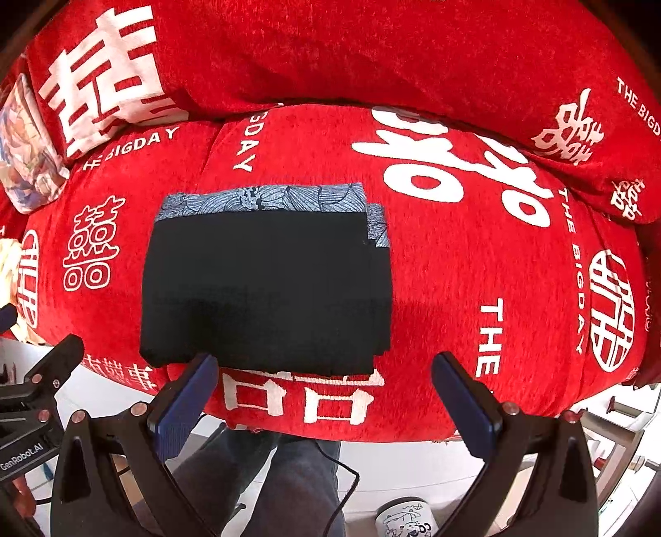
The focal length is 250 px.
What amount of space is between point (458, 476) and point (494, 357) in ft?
3.089

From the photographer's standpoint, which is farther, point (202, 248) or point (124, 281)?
point (124, 281)

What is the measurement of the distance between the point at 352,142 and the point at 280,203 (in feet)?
0.602

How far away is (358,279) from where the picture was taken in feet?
0.798

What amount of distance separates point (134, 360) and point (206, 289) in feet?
0.775

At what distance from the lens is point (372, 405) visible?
0.301 m

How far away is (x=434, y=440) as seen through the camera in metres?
0.306

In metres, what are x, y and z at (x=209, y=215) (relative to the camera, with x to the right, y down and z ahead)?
(-0.130, -0.075, 0.258)

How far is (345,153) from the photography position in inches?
13.50

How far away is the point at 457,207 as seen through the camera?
1.050ft

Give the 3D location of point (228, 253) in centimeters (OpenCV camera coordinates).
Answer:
(-10.1, -3.0, 25.2)

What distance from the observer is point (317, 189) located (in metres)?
0.250

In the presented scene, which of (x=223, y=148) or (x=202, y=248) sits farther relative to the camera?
(x=223, y=148)

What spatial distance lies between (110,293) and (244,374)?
279mm

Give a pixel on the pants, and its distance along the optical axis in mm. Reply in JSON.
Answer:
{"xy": [264, 289], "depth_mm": 246}

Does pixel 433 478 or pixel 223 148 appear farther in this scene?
pixel 433 478

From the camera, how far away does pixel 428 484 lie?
753 mm

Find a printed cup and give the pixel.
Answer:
(406, 518)

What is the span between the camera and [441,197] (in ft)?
1.060
